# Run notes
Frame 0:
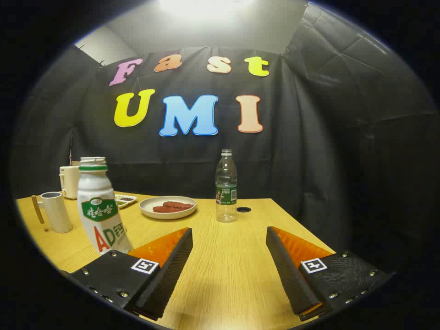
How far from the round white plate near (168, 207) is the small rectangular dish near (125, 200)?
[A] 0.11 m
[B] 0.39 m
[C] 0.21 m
C
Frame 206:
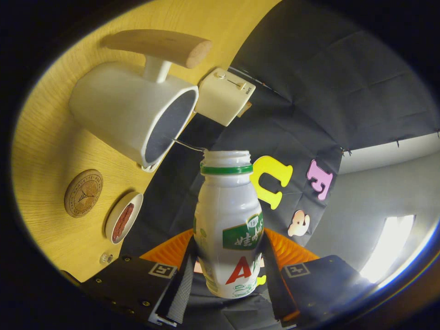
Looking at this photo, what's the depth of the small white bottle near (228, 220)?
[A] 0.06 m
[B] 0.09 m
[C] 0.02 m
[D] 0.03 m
B
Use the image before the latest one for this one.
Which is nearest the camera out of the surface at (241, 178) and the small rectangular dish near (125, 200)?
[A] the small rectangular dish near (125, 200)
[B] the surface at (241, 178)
A
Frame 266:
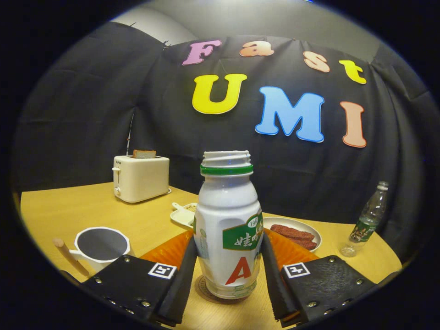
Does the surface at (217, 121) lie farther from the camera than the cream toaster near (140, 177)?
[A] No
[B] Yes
B
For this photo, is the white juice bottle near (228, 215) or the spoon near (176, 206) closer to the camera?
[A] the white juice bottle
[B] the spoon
A
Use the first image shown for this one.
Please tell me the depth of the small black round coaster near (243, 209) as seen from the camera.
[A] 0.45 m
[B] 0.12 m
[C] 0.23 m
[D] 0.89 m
A
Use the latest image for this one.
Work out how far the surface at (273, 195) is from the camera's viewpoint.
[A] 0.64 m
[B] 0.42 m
A
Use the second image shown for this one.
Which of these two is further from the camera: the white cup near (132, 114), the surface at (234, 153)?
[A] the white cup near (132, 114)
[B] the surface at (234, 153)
B
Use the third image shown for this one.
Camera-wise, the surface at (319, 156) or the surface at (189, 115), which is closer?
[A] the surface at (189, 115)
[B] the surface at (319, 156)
B
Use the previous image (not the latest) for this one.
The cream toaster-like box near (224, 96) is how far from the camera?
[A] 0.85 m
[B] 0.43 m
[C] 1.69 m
B
